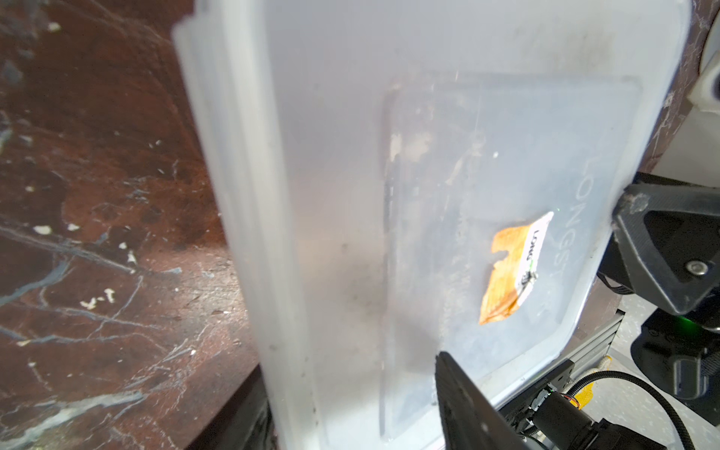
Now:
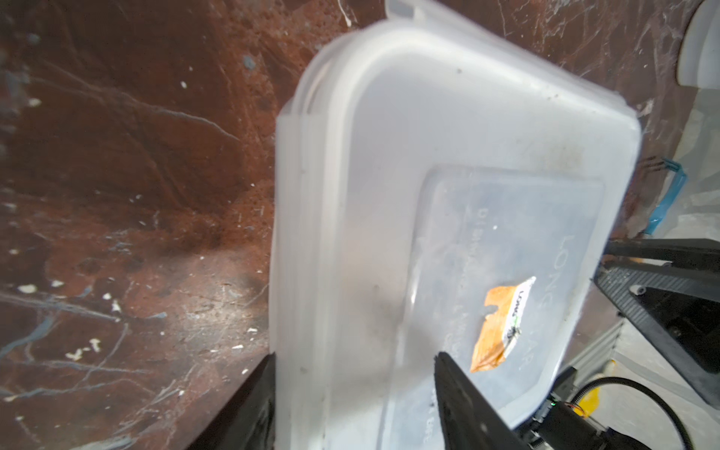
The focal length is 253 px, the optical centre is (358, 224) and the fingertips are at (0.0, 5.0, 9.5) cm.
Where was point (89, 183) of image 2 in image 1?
[108, 123]
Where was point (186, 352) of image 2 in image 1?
[200, 311]
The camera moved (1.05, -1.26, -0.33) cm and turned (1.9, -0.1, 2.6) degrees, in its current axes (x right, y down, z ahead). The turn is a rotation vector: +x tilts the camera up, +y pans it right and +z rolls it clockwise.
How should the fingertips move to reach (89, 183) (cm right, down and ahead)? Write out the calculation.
Match in image 1: (108, 123)
Lens distortion: small
Without the rotation = (108, 123) rotated by (-1.9, 0.1, -2.6) degrees = (108, 144)
Shift in y = 144 - 183 = -39 px
Pixels from centre = 144 - 224 = -80 px
Depth = (focal length · move down - pixels from centre · move ahead) / shift = (253 · (-1.26) - (-80) · (-0.33)) / (-39) = (-318.78 - 26.4) / (-39) = -345.18 / (-39) = 8.9 cm
Right of the camera = (x - centre x) · depth / focal length = (89 - 358) · 8.9 / 253 = -9.5 cm
Down from the camera = (y - centre y) · depth / focal length = (183 - 224) · 8.9 / 253 = -1.4 cm
Offset = (right, down, depth) - fingertips = (-9.5, -1.4, 8.9) - (0.0, 5.0, 9.5) = (-9.5, -6.4, -0.6) cm
Between the fingers? no
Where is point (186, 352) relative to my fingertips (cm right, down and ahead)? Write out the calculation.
Match in image 1: (200, 311)
Lens distortion: small
Without the rotation = (200, 311) rotated by (-1.9, 0.1, -2.6) degrees = (203, 328)
Shift in y = 328 - 352 = -24 px
Pixels from centre = 328 - 224 = 104 px
Depth = (focal length · move down - pixels from centre · move ahead) / shift = (253 · (-1.26) - 104 · (-0.33)) / (-24) = (-318.78 - (-34.32)) / (-24) = -284.46 / (-24) = 11.9 cm
Right of the camera ≈ -8.1 cm
Down from the camera ≈ 5.7 cm
Offset = (right, down, depth) - fingertips = (-8.1, 5.7, 11.9) - (0.0, 5.0, 9.5) = (-8.1, 0.7, 2.4) cm
Between the fingers? no
